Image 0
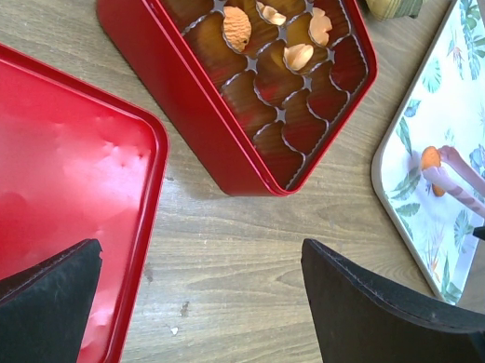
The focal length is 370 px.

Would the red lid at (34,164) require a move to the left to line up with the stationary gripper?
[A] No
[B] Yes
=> A
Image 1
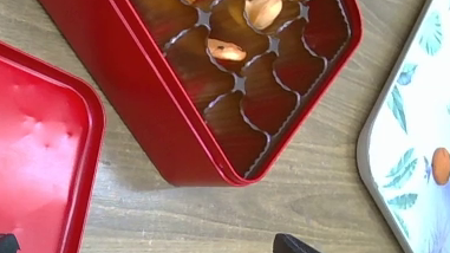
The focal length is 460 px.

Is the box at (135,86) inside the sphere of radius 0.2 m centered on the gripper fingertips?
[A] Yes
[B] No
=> A
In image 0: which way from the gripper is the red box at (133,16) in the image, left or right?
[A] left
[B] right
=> A
